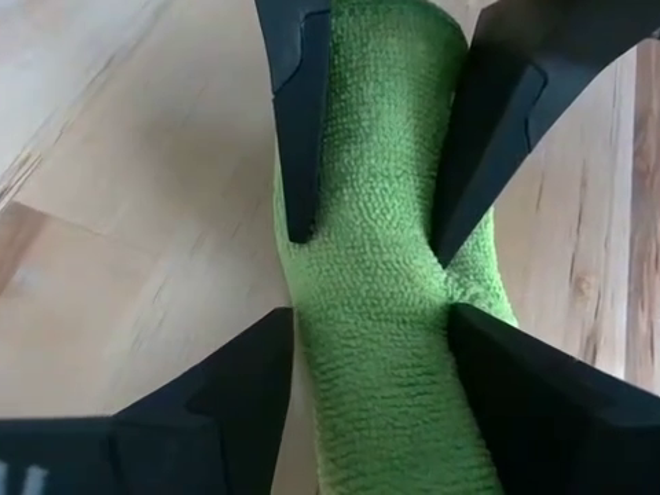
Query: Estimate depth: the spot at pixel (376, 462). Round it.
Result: I'd estimate 0.09 metres.
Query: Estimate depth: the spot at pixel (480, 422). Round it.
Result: I'd estimate 0.09 metres.
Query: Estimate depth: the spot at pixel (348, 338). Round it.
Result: I'd estimate 0.10 metres.
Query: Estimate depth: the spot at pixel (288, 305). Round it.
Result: I'd estimate 0.11 metres.
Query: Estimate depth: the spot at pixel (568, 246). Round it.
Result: I'd estimate 0.14 metres.
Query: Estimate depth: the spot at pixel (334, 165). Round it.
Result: I'd estimate 0.11 metres.
